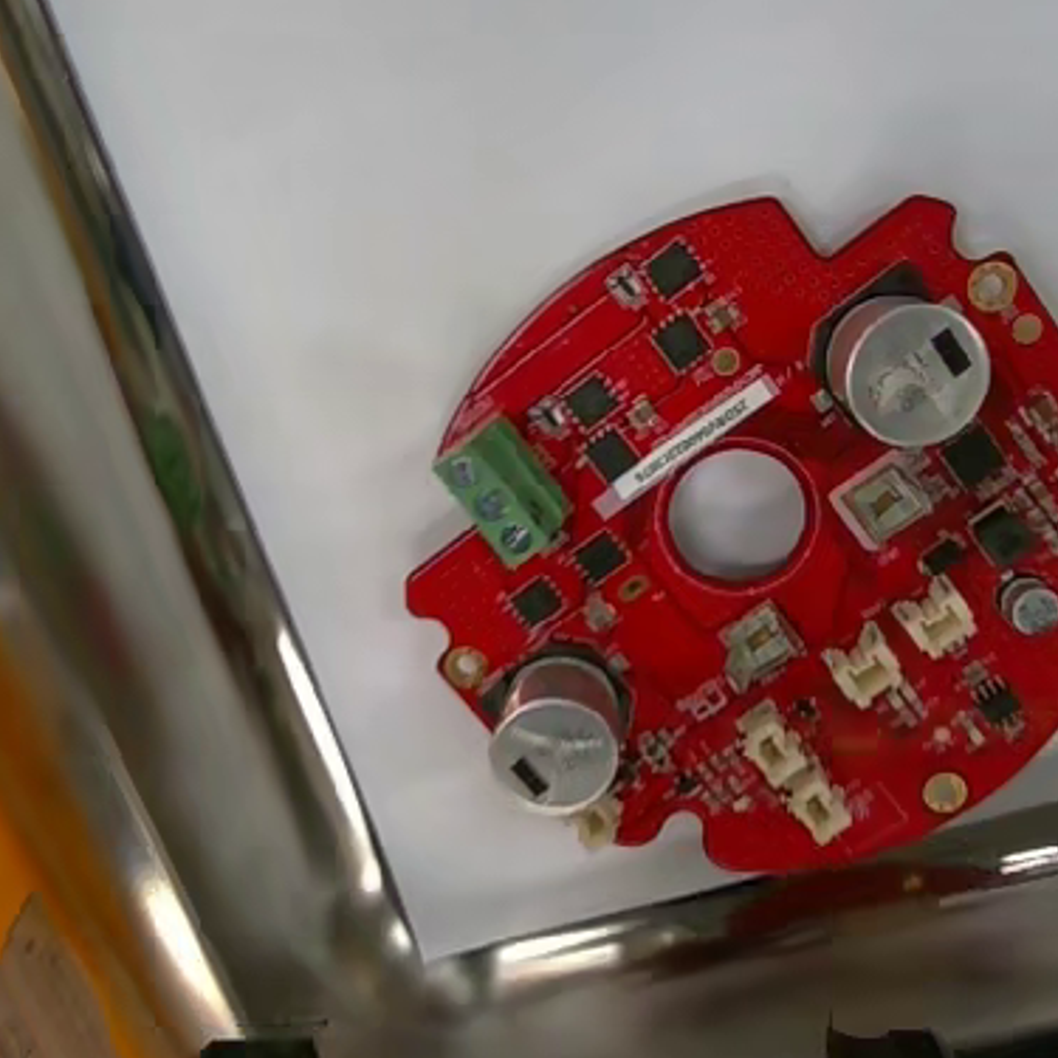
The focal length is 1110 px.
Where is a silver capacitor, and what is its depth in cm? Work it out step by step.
Position in the image: (562, 729)
Edges: (536, 807), (586, 657)
Span in pixels = sqrt((586 - 536)^2 + (807 - 657)^2) = 158 px
Physical span: about 2.1 cm
Distance from the camera = focal length * physical span / span in pixels = 1110 * 2.1 / 158 = 14.8 cm
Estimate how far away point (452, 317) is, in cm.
14.0
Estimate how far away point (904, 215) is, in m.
0.133
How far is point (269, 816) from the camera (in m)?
0.160
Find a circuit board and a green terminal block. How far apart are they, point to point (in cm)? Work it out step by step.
Circuit board: at (915, 641), depth: about 14.1 cm
Green terminal block: at (506, 492), depth: about 13.5 cm
Offset in the image plane: about 5.5 cm
Depth offset = 14.1 - 13.5 = 0.6 cm
Total distance = sqrt(offset in the image plane^2 + depth offset^2) = sqrt(5.5^2 + 0.6^2) = 5.5 cm
